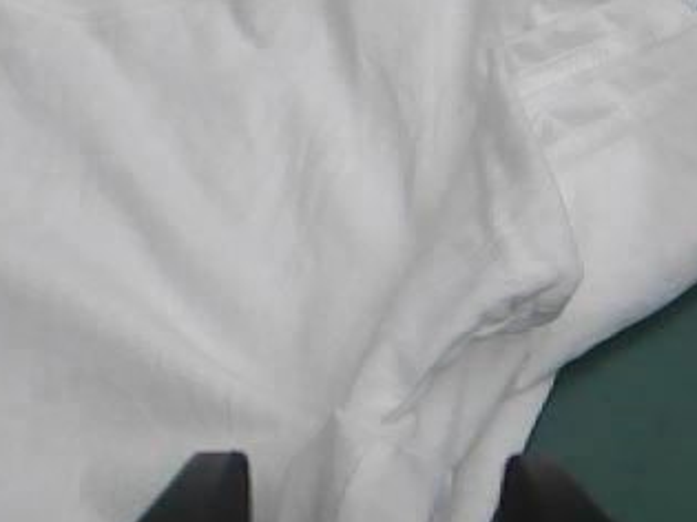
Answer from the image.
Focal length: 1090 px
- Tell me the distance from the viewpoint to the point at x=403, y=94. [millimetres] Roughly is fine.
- roughly 333 mm
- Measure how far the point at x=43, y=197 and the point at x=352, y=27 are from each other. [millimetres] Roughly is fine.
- roughly 109 mm
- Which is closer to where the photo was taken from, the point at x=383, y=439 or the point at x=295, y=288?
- the point at x=383, y=439
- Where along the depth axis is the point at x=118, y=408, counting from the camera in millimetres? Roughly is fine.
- roughly 307 mm
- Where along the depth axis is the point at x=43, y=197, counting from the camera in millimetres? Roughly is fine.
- roughly 336 mm
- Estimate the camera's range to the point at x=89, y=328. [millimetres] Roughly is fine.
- roughly 315 mm
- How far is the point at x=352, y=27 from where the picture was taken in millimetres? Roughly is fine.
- roughly 342 mm
